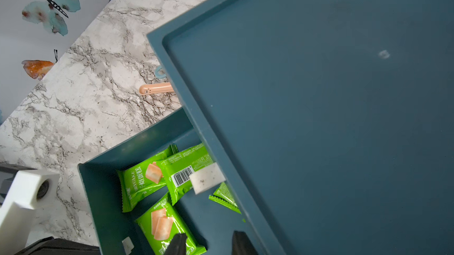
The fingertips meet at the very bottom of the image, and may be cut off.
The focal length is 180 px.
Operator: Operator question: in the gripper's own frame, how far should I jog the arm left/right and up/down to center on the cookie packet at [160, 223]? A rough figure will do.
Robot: 5 centimeters left, then 8 centimeters down.
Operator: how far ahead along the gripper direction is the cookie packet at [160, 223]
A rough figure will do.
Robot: 9 centimeters.
